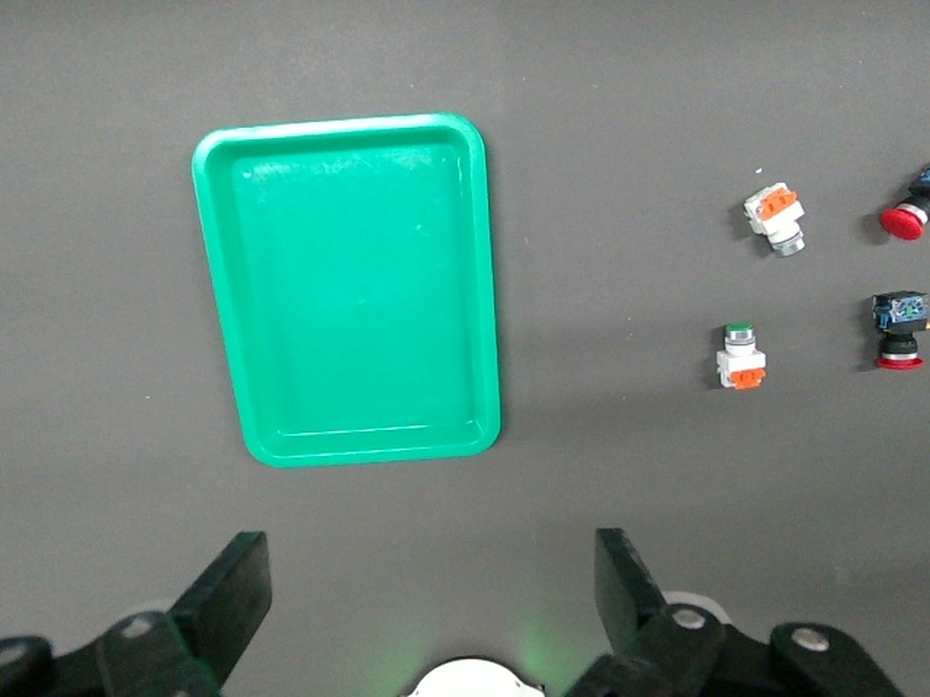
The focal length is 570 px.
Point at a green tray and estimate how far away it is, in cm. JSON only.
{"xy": [346, 231], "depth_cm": 54.3}
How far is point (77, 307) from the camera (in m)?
0.56
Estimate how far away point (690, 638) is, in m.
0.10
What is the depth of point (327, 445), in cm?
59.0
